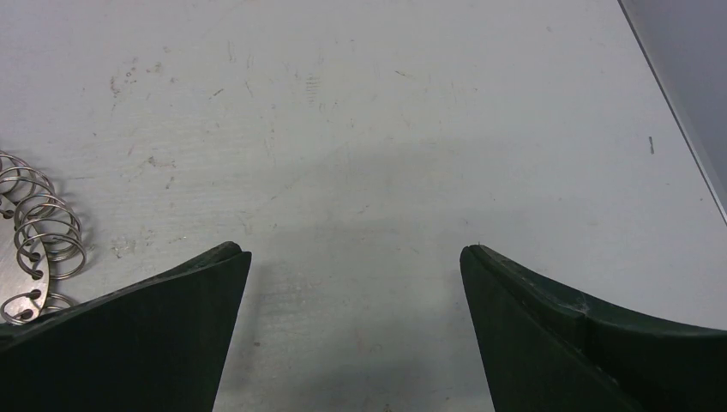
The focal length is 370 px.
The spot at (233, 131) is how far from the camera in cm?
19.9 cm

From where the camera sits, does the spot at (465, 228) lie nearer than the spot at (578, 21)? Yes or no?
Yes

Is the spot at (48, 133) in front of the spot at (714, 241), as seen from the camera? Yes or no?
Yes

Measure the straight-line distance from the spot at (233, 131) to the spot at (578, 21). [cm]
25.5 cm

